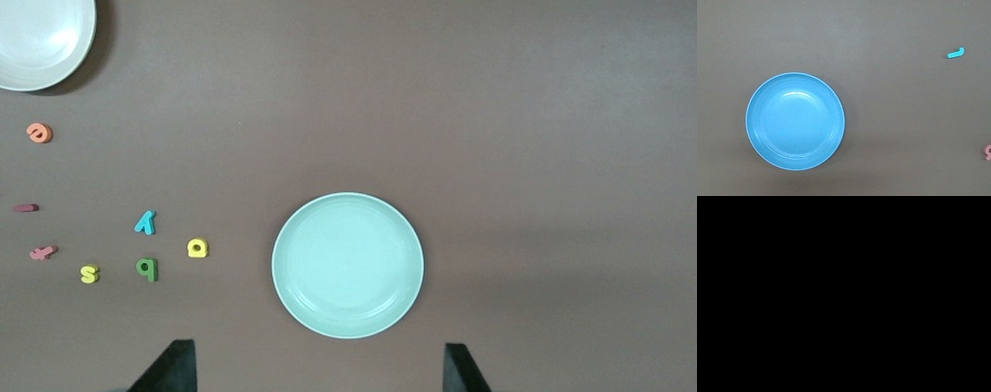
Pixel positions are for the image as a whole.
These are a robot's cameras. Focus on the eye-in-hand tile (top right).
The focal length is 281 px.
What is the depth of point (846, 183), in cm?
60.4
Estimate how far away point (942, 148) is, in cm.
58.8
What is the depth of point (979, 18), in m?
0.539
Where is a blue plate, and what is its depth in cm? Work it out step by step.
Position in the image: (794, 121)
Edge pixels: (745, 121), (844, 121)
Size in the image = 844 - 745 = 99 px
Actual size ≈ 19.7 cm
Depth = focal length × actual size / size in the image = 281 × 19.7 / 99 = 55.9 cm
